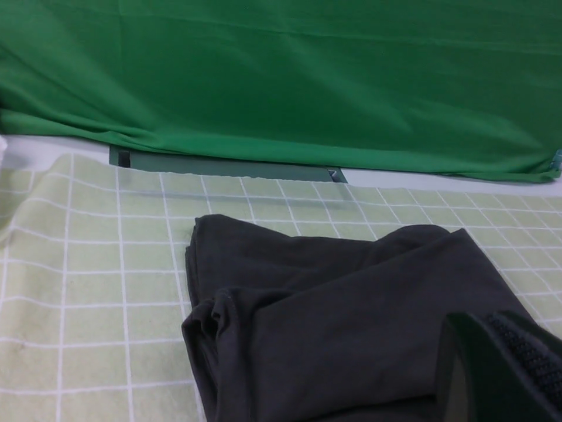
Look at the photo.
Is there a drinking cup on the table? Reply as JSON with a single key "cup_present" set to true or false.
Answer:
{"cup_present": false}
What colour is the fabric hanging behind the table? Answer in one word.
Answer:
Green
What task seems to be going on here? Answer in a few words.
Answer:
Folding or handling a dark garment
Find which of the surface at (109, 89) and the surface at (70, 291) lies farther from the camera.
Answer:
The surface at (109, 89).
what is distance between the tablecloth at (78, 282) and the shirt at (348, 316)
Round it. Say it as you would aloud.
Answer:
Twenty-three centimetres.
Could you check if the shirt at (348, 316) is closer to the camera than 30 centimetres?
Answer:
No.
